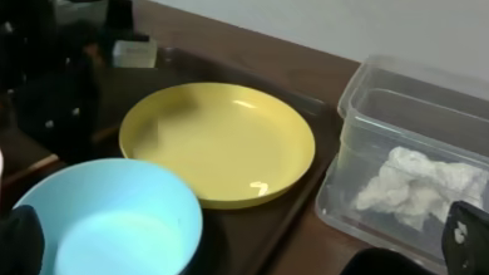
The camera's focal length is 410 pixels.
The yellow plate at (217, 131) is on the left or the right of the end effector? Left.
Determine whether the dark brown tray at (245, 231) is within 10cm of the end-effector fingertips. No.
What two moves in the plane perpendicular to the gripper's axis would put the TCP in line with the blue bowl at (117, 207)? 8.9cm to the left, 13.5cm down.
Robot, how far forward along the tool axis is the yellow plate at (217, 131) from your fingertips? 29.0cm.
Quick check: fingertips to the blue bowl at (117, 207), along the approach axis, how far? 16.9cm.
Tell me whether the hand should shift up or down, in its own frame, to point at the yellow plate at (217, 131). Down.
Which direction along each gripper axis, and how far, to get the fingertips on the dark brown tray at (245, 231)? 0.7cm to the right, 15.6cm down, 16.7cm forward.
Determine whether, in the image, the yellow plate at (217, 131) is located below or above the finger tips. Above.
